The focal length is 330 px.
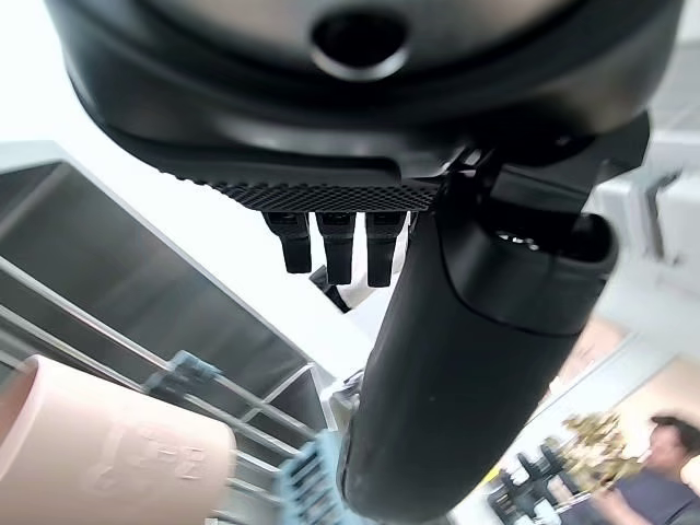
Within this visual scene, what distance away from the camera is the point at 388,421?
0.285ft

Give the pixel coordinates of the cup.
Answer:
(98,448)

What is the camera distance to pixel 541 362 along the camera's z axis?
70 mm

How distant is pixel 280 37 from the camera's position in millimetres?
45

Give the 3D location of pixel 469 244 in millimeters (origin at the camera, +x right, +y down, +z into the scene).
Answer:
(20, -6, 64)

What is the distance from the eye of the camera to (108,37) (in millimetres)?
44

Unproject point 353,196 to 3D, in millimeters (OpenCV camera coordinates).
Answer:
(-3, -20, 83)

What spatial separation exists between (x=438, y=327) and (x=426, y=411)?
22 millimetres

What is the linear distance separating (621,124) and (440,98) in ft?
0.10

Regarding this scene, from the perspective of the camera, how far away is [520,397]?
0.07 metres

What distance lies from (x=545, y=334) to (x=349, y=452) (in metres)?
0.07

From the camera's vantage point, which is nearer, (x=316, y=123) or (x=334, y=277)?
(x=316, y=123)

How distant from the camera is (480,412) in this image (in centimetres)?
7.7

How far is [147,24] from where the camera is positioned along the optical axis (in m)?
0.04

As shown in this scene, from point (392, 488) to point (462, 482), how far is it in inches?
0.80

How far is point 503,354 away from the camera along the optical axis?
0.07 m

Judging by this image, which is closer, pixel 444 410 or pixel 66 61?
pixel 66 61

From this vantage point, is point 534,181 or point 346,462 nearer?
point 534,181
